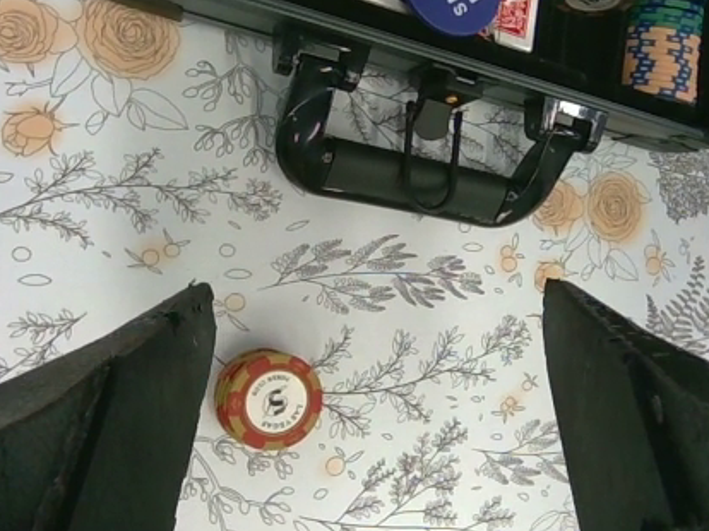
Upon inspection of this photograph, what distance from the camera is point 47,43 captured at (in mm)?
263

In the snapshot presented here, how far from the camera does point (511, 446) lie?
349mm

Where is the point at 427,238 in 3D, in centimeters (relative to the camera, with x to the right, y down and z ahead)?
(3.6, -1.3, 32.6)

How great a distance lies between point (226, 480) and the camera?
29.9 cm

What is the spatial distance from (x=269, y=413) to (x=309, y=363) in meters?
0.034

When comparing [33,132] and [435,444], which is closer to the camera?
[33,132]

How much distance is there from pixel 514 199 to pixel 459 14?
0.299 feet

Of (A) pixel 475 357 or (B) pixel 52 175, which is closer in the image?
(B) pixel 52 175

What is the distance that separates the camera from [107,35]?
0.886ft

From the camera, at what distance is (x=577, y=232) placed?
1.170 ft

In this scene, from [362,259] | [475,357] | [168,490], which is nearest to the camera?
[168,490]

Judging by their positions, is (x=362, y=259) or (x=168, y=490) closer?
(x=168, y=490)

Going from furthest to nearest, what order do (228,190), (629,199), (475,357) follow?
(629,199) → (475,357) → (228,190)

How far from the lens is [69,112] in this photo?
267 millimetres

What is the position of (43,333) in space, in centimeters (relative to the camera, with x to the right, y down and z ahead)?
(-12.2, 2.6, 27.0)

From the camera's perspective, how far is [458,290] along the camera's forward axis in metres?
0.333

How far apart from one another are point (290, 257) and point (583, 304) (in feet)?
0.625

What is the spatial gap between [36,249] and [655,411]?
24.3 cm

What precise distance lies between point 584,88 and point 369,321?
0.147m

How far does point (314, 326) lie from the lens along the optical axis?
30.8 cm

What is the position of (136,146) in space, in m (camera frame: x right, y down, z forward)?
(-0.090, -0.049, 0.277)

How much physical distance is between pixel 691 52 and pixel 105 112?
275 mm

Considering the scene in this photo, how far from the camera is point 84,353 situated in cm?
10.7
